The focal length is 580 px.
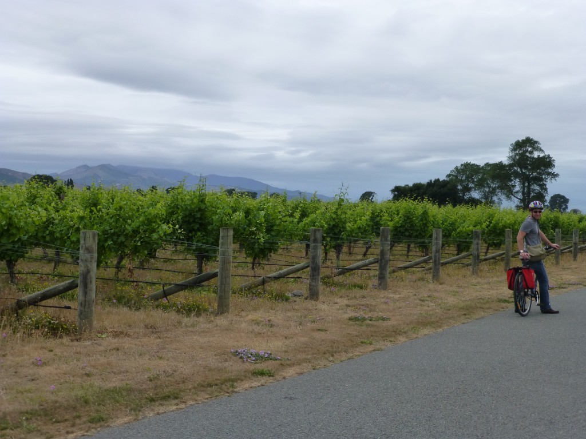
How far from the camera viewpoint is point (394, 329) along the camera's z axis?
8992 millimetres

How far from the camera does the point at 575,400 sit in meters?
5.43

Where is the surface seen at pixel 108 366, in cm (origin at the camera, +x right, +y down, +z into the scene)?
(-196, 156, 620)

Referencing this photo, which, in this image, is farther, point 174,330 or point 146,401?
point 174,330

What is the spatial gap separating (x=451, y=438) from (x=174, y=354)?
354 centimetres

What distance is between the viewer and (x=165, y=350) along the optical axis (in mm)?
7102

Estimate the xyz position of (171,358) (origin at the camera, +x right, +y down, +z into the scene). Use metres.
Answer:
(-1.39, 1.60, 6.70)

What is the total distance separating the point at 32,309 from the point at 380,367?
5545 millimetres

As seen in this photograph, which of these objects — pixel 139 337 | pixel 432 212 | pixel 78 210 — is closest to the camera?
pixel 139 337

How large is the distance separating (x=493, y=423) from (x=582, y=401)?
3.93 ft

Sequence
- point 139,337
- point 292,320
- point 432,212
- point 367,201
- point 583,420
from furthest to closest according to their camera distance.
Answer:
point 367,201
point 432,212
point 292,320
point 139,337
point 583,420

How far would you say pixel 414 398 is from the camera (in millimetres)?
5457

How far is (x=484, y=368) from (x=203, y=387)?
3.19m

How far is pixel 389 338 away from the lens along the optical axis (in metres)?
8.45

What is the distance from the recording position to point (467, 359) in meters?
7.10

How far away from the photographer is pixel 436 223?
1038 inches

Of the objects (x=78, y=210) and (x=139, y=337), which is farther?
(x=78, y=210)

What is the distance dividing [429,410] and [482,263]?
19024mm

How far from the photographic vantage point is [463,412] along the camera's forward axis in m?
5.06

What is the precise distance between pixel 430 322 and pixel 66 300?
6573 mm

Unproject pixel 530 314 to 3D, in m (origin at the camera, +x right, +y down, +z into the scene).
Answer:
(4.45, 1.78, 10.93)

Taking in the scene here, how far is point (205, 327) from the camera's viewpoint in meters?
8.63

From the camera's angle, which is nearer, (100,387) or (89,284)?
(100,387)
